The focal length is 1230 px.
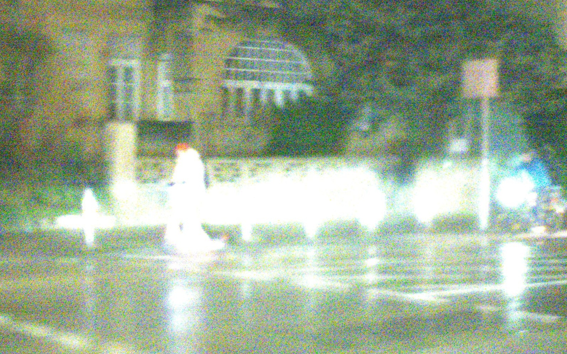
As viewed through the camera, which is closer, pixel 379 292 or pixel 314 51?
pixel 379 292

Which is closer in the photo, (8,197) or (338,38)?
(8,197)

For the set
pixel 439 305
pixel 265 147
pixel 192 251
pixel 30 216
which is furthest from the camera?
pixel 265 147

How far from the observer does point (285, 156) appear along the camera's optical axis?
84.4 feet

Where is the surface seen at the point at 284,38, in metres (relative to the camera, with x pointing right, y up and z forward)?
(0.03, 3.48, 30.93)

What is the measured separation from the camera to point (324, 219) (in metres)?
26.5

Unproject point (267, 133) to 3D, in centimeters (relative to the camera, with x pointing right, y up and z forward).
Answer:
(-35, 97, 2724)

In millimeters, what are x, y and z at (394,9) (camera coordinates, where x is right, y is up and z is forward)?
(2566, 3833, 28274)

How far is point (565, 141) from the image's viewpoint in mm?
31426

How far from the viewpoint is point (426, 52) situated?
92.0 feet

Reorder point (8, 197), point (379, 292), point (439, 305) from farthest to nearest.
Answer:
point (8, 197) → point (379, 292) → point (439, 305)

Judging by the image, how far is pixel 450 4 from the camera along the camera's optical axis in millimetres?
27902

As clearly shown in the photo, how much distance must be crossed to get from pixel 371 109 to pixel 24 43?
967 centimetres

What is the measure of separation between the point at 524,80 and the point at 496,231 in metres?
5.17

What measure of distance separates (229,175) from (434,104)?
6057mm

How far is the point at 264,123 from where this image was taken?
1071 inches

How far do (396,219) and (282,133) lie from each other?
5.00 m

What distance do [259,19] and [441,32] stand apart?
15.9 feet

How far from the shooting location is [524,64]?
91.2ft

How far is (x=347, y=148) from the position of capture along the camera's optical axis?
100 feet

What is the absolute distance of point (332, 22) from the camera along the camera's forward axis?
3109 centimetres

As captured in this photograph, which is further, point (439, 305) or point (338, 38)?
point (338, 38)

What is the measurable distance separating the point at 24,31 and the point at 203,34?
493cm
